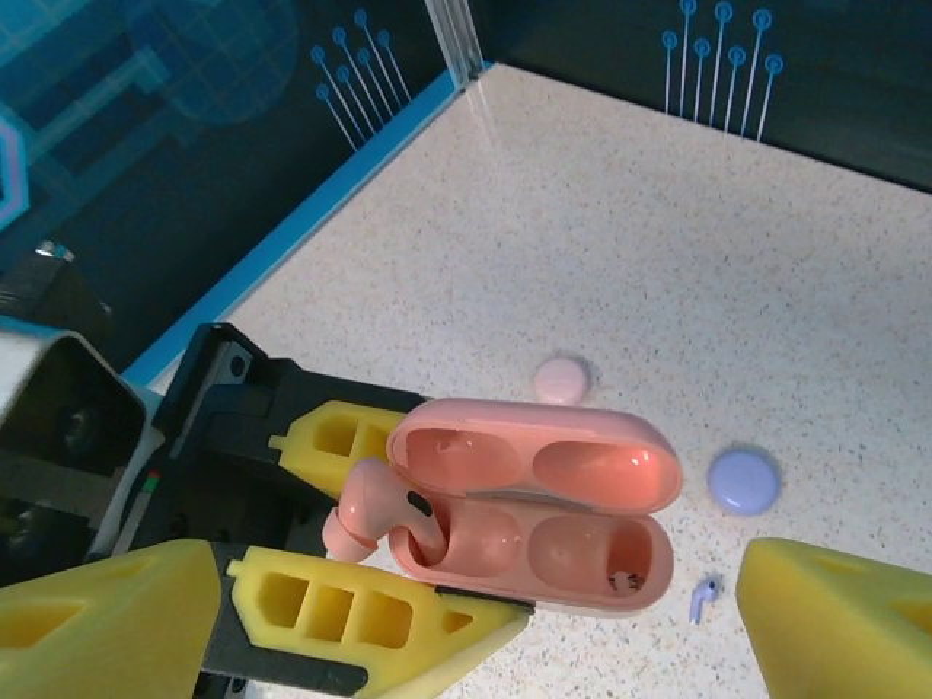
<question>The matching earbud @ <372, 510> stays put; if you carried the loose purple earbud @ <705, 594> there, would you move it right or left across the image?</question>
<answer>left</answer>
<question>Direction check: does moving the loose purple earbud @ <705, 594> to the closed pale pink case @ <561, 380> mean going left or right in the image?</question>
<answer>left</answer>
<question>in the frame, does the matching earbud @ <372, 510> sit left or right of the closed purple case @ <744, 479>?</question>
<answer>left</answer>
